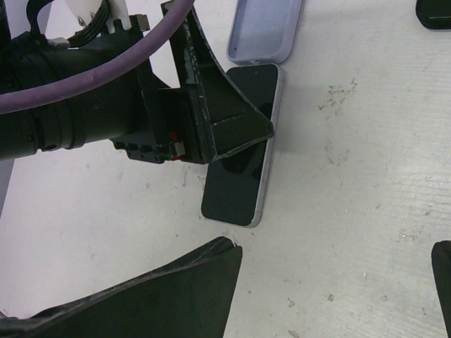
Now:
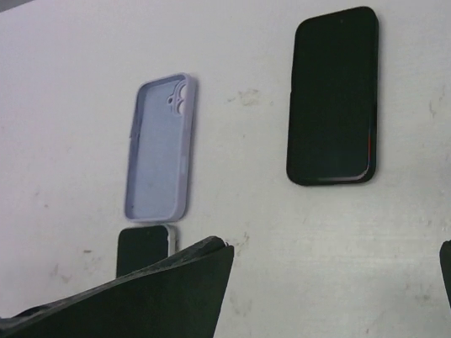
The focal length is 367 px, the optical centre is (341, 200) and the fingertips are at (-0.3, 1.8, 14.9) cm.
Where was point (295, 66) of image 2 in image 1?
out of view
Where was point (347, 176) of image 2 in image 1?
out of view
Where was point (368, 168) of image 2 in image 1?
out of view
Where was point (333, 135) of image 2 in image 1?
out of view
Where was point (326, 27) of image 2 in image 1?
out of view
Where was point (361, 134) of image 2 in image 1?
out of view
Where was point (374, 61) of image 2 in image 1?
out of view
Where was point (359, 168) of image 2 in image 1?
out of view
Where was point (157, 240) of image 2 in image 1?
[266, 79]
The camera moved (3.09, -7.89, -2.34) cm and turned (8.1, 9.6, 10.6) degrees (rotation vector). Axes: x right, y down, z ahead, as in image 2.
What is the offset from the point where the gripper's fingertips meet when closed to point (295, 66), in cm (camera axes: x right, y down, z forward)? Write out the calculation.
In image 1: out of view, so can't triangulate
Depth ≈ 32.2 cm
Right of the camera = (x - centre x) · depth / focal length = (295 - 341) · 32.2 / 367 = -4.0 cm
Down from the camera = (y - centre y) · depth / focal length = (66 - 200) · 32.2 / 367 = -11.8 cm
From the fingertips = (right, down, depth) - fingertips = (-4.0, -11.8, 32.2) - (-0.3, 1.8, 14.9) = (-3.7, -13.6, 17.3) cm
Is that point where the fingertips would close? no
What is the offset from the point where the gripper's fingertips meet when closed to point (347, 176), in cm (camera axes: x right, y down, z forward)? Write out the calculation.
In image 1: out of view, so can't triangulate
Depth ≈ 28.4 cm
Right of the camera = (x - centre x) · depth / focal length = (347 - 341) · 28.4 / 367 = 0.5 cm
Down from the camera = (y - centre y) · depth / focal length = (176 - 200) · 28.4 / 367 = -1.9 cm
From the fingertips = (right, down, depth) - fingertips = (0.5, -1.9, 28.4) - (-0.3, 1.8, 14.9) = (0.8, -3.7, 13.5) cm
Is that point where the fingertips would close? no
